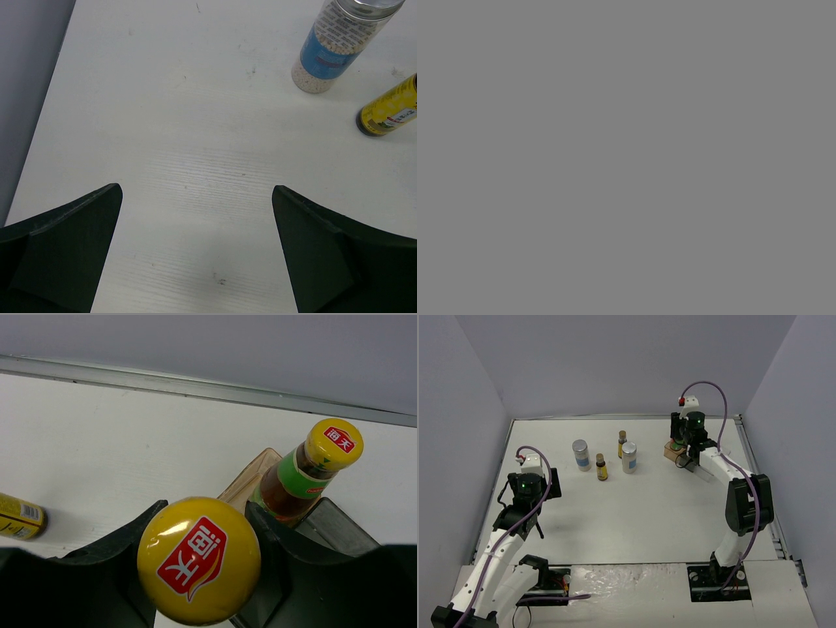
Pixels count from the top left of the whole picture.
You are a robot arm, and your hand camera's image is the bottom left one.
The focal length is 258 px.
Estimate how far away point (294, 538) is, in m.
0.088
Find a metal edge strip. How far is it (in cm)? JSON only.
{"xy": [195, 387], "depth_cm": 41.1}
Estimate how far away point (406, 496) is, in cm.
34.6
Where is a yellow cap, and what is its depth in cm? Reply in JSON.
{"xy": [199, 559], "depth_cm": 7.2}
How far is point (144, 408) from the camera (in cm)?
38.5
